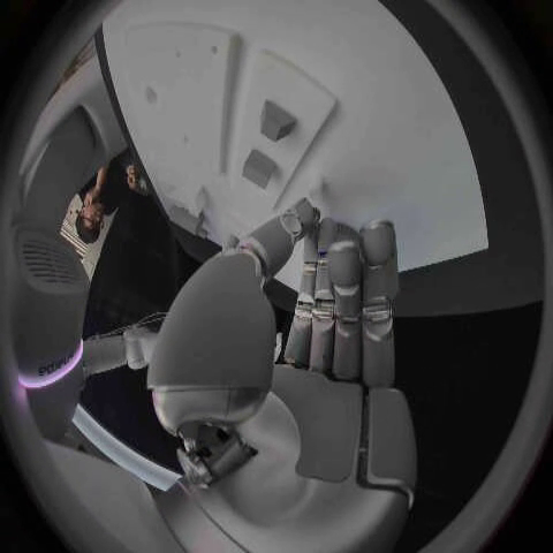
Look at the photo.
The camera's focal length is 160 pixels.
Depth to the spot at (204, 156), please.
Approx. 5 in
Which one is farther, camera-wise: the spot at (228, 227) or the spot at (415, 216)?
The spot at (228, 227)
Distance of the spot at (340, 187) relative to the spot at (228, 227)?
Approx. 7 in
